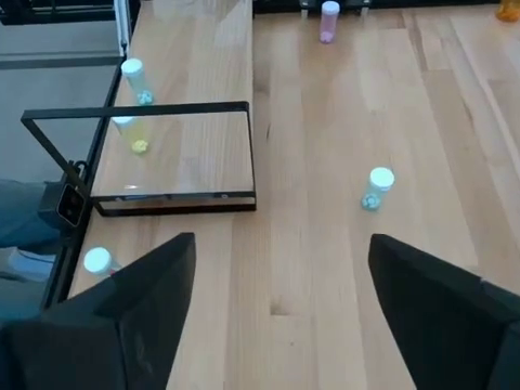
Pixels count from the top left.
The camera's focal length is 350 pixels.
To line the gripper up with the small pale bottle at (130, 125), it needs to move 5.9 inches to the left.
